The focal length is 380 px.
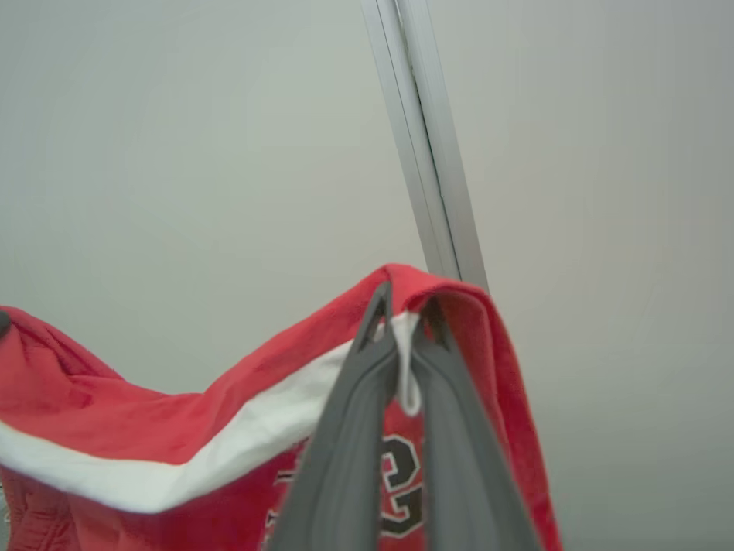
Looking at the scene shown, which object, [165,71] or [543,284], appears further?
[165,71]

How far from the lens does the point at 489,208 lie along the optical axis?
42.6cm

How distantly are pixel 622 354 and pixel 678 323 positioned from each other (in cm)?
6.8

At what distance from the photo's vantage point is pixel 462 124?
41.2cm

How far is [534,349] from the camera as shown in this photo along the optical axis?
45.2 centimetres

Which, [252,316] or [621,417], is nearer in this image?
[621,417]

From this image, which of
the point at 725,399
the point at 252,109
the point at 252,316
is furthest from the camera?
the point at 252,316

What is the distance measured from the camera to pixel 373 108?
449mm

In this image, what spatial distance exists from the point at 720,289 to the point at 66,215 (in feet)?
3.202

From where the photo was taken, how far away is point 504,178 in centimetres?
41.0

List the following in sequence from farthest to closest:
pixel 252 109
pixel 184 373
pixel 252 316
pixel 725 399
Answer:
pixel 184 373, pixel 252 316, pixel 252 109, pixel 725 399

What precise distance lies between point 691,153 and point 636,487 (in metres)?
0.416

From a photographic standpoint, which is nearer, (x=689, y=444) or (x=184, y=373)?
(x=689, y=444)

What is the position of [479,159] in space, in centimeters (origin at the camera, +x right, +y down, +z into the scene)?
(12.6, -13.1, 41.4)

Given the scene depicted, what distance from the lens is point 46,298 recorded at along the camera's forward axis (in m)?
0.811

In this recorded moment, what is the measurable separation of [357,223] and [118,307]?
510mm

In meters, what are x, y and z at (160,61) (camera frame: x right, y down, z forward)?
(-0.287, -0.299, 0.548)

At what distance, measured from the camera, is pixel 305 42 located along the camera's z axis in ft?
1.507

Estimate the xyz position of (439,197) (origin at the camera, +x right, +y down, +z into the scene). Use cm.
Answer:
(8.7, -9.4, 44.7)

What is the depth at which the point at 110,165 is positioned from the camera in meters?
0.636

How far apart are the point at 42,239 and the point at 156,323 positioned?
293 mm

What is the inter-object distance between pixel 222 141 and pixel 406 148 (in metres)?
0.265

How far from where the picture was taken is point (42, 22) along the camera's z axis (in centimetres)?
61.3
